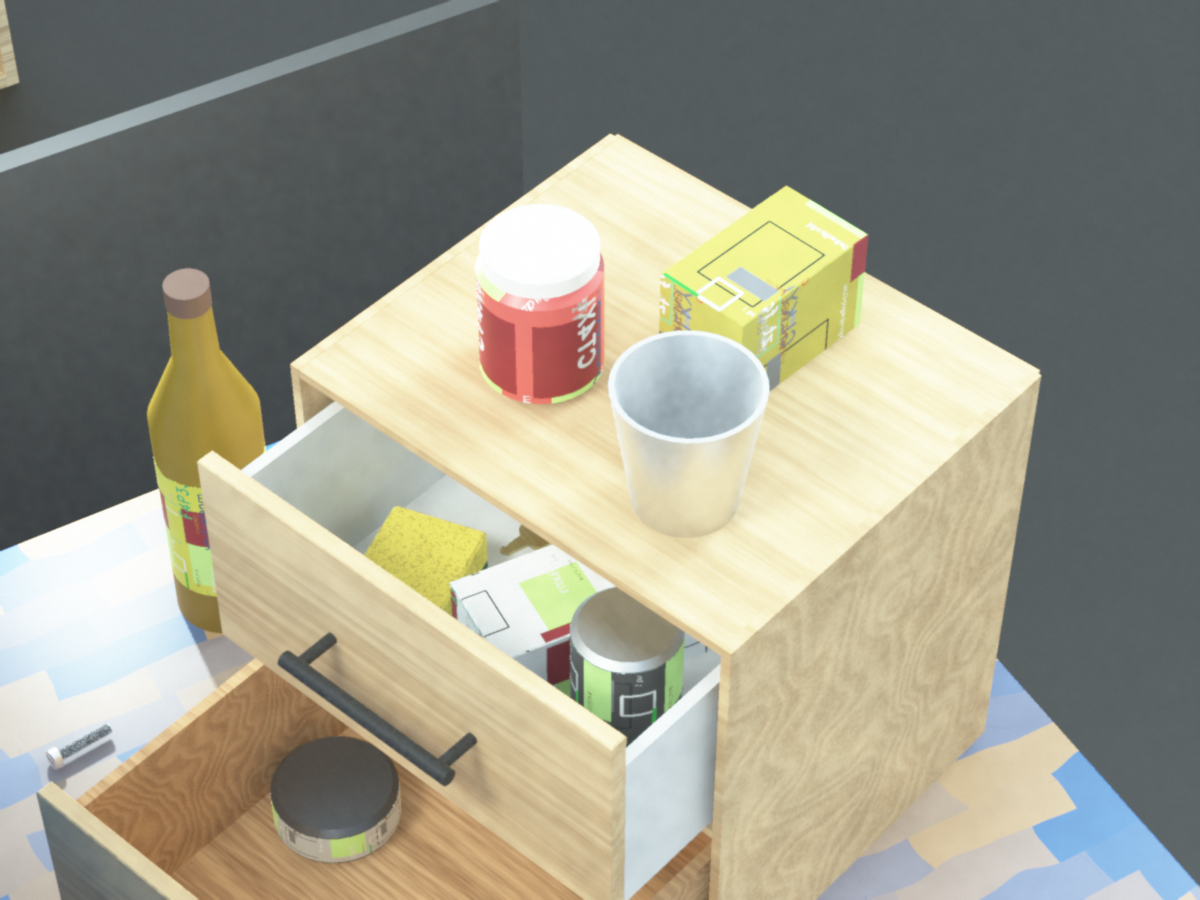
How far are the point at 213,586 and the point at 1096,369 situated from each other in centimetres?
164.3

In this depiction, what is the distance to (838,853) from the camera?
1814 mm

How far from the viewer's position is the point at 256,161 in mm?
2285

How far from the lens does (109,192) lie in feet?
7.299

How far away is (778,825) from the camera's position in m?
1.706

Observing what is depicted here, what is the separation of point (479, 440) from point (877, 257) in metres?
1.894

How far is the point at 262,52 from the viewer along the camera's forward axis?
3762mm

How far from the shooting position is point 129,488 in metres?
2.451

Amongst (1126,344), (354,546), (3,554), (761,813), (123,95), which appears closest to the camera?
(761,813)

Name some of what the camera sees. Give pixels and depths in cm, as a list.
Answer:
- cup [687,405]: 160.0 cm
- jar [540,304]: 159.9 cm

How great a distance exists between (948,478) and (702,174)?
197.7cm

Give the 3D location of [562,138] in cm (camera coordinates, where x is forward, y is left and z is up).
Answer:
(363.5, 4.9, 40.7)

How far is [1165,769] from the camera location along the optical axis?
291.0cm

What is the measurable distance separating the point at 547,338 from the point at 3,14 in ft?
7.256

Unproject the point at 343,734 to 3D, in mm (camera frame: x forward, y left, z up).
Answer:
(1907, 176, -195)

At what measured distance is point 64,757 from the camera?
6.221 ft

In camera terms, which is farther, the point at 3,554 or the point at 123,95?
the point at 123,95

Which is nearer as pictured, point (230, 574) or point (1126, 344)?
point (230, 574)
